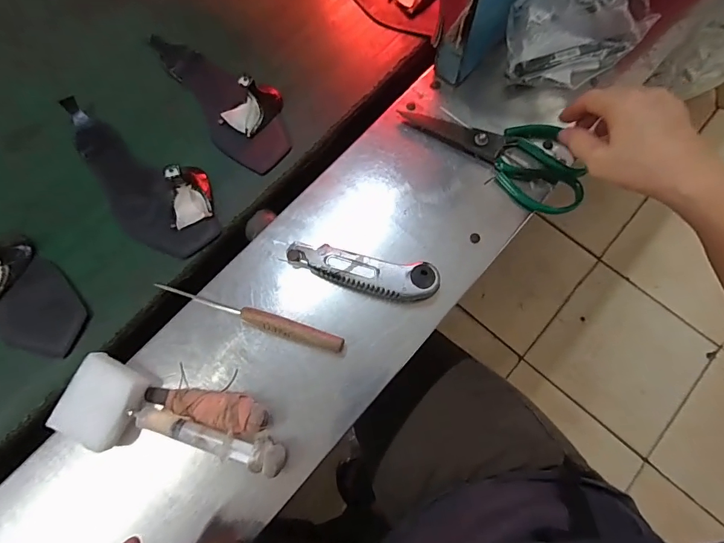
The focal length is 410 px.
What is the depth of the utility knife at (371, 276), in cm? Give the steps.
Edges: (286, 259), (439, 285)
Physical span across the line of sight ≈ 15.1 cm
Span in the image = sqrt((439 - 286)^2 + (285 - 259)^2) = 155 px
Depth = focal length * physical span / span in the image = 410 * 15.1 / 155 = 39.9 cm
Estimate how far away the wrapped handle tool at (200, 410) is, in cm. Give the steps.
Edges: (149, 386), (267, 426)
Physical span across the line of sight ≈ 10.9 cm
Span in the image = sqrt((267 - 149)^2 + (426 - 386)^2) = 125 px
Depth = focal length * physical span / span in the image = 410 * 10.9 / 125 = 35.8 cm
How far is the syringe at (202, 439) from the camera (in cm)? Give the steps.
Edges: (142, 408), (285, 463)
Physical span across the line of sight ≈ 13.3 cm
Span in the image = sqrt((285 - 142)^2 + (463 - 408)^2) = 153 px
Depth = focal length * physical span / span in the image = 410 * 13.3 / 153 = 35.6 cm
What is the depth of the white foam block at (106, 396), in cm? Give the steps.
Edges: (123, 364), (76, 443)
Physical span across the line of sight ≈ 8.1 cm
Span in the image = sqrt((123 - 76)^2 + (443 - 364)^2) = 92 px
Depth = focal length * physical span / span in the image = 410 * 8.1 / 92 = 36.1 cm
